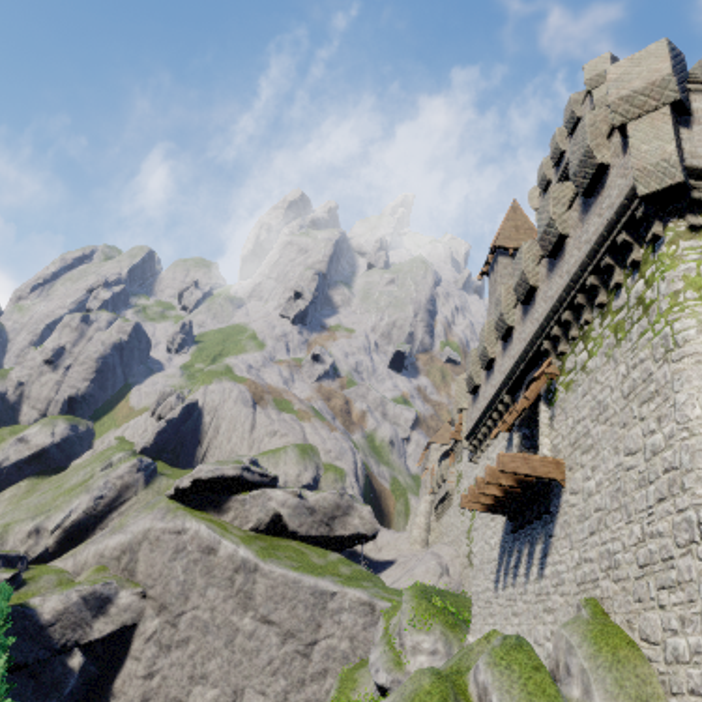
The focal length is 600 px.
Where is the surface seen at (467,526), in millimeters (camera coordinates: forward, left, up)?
(50852, -8904, -13972)

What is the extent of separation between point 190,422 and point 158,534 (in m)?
30.7

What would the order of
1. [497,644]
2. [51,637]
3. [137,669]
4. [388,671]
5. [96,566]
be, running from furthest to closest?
[96,566], [137,669], [51,637], [388,671], [497,644]

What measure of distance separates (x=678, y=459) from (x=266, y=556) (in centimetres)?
3972

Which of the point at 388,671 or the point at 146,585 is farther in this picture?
the point at 146,585

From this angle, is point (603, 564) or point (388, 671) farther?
point (388, 671)

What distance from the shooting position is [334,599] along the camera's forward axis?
42855 millimetres

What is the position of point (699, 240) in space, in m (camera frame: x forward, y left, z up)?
(13.13, -7.02, 2.32)

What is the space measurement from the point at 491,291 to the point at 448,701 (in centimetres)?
3504

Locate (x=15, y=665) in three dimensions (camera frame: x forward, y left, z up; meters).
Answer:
(40.48, 23.29, -21.68)

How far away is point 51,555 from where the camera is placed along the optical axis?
176 feet

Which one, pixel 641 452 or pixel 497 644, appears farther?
pixel 641 452

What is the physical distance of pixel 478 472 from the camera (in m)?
30.2

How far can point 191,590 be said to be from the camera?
46.3m

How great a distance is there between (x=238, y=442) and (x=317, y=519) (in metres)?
25.2

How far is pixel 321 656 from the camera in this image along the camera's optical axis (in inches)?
1642

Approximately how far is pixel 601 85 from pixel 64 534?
2186 inches

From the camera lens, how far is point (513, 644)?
12442 millimetres

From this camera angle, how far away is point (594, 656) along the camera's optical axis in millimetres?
12900

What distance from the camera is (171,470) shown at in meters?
70.0

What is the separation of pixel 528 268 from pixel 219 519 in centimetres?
4027

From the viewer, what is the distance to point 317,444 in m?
78.0

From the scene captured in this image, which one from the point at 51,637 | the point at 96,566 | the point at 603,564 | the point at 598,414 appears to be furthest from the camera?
the point at 96,566
